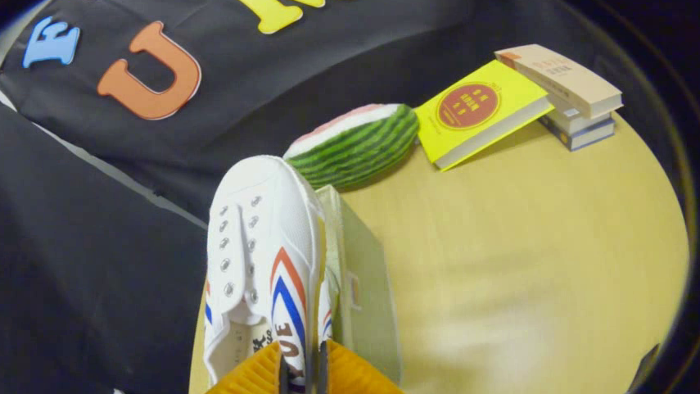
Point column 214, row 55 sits forty-two centimetres from the camera.
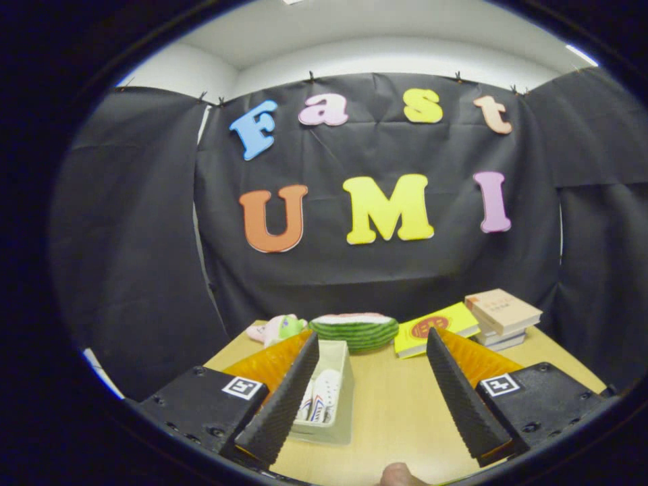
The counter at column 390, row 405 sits twenty-six centimetres from the camera.
